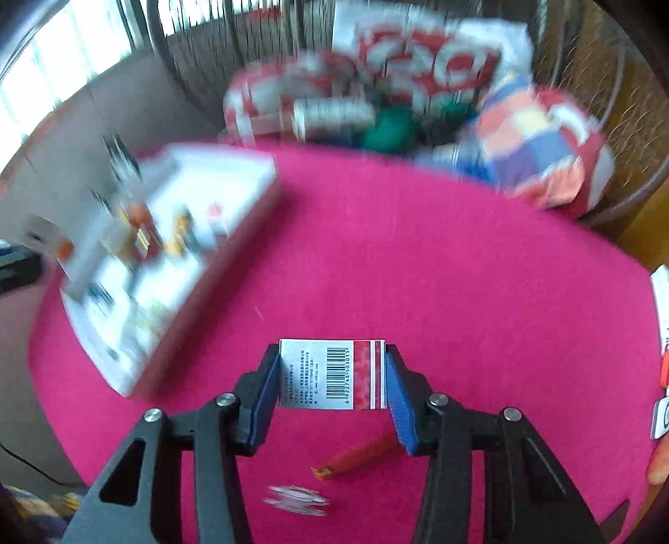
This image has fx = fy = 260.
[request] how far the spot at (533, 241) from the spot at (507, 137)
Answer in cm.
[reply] Somewhere around 21.9 cm.
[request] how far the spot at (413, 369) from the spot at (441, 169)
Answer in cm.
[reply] Somewhere around 30.5 cm.
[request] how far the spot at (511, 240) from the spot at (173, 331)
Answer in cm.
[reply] Somewhere around 36.3 cm.
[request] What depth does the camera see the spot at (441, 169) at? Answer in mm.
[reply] Somewhere near 346 mm.
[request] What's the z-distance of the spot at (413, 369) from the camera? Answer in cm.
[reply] Roughly 19.7 cm from the viewpoint.
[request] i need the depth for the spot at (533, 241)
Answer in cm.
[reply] 23.5 cm from the camera.
